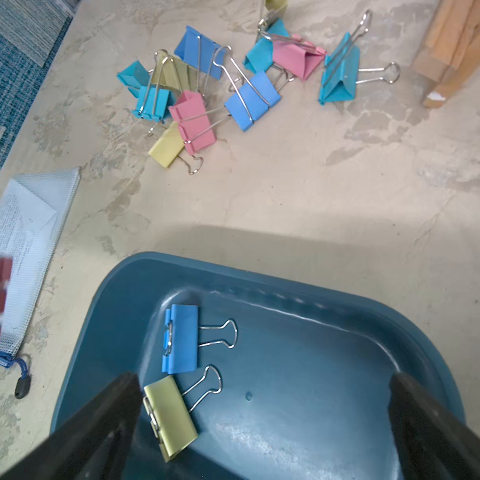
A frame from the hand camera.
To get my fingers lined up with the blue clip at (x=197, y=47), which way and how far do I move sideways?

left 76 mm

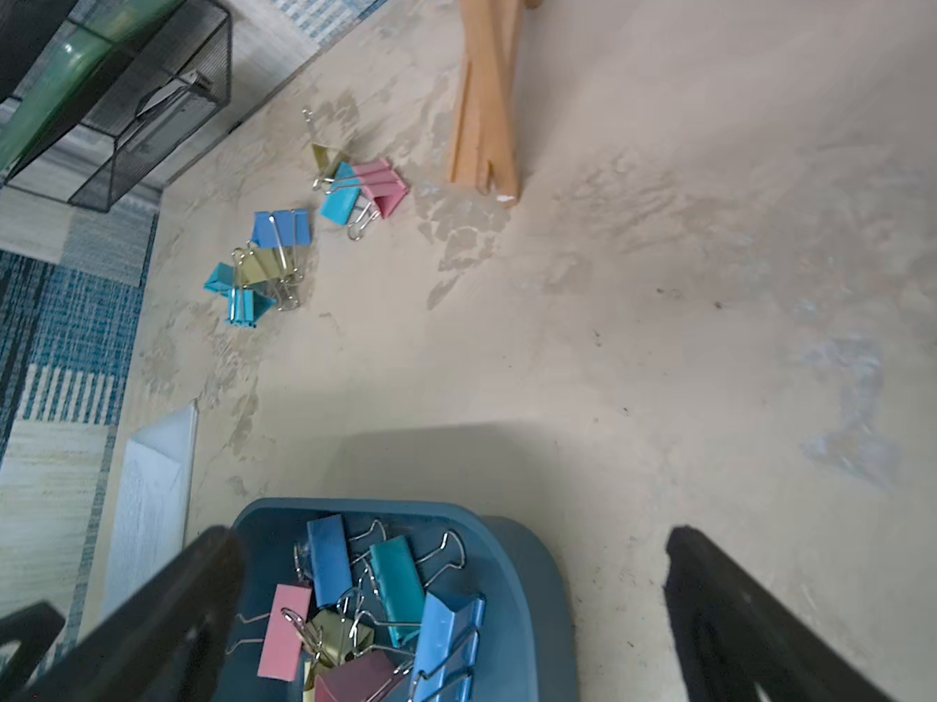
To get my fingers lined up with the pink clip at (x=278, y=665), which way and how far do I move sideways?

left 116 mm

